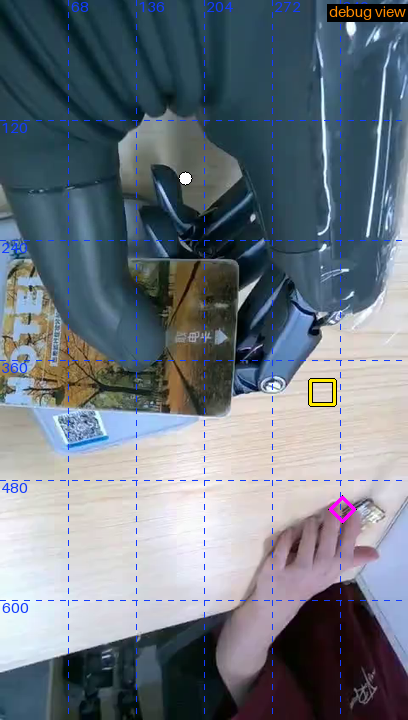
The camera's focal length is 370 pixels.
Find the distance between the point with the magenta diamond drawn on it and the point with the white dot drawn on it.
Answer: Straight-line distance, the point with the magenta diamond drawn on it to the point with the white dot drawn on it: 14.5 in.
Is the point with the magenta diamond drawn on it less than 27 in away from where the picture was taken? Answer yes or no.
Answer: yes
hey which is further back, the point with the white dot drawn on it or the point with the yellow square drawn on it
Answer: Depth comparison of the point with the white dot drawn on it and the point with the yellow square drawn on it: the farther is the point with the yellow square drawn on it.
